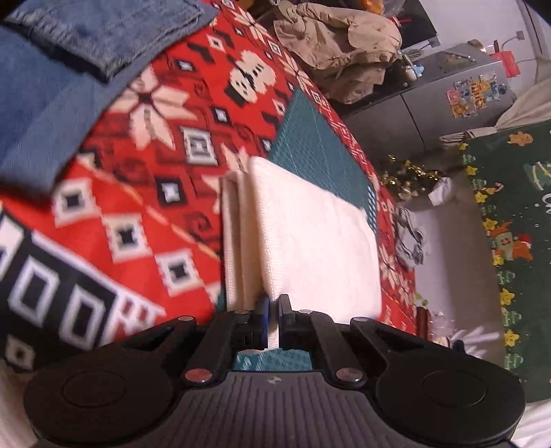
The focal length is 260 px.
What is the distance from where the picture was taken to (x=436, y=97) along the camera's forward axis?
1179 millimetres

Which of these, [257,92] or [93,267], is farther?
[257,92]

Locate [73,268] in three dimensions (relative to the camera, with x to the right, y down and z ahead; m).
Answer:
(-0.110, 0.015, 0.108)

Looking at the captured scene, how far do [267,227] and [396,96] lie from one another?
5.339ft

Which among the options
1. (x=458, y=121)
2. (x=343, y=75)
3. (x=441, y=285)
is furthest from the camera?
(x=458, y=121)

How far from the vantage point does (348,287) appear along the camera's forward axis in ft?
0.771

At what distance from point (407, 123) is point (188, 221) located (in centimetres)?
173.3

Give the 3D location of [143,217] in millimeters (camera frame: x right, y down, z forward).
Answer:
(-85, -15, 149)

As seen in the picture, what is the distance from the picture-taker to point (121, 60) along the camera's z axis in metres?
0.118

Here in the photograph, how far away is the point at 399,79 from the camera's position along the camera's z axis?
4.038 feet

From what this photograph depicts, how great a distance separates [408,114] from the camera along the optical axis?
1.361m

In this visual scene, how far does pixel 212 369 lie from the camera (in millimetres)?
63

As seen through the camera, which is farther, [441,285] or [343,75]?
[441,285]

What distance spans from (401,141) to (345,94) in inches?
27.56

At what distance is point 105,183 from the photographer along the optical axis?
13.1cm

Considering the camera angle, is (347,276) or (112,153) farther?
(347,276)

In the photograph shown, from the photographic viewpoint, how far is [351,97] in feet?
3.592

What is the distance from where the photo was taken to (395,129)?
1.481m

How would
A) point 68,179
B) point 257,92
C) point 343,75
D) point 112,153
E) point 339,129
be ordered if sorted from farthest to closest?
point 343,75, point 339,129, point 257,92, point 112,153, point 68,179

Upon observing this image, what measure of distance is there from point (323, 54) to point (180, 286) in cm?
103.5

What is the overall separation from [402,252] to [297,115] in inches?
16.13

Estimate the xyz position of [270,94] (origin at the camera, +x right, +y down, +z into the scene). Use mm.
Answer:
(-6, -200, 309)

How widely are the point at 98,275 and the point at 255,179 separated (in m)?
0.127
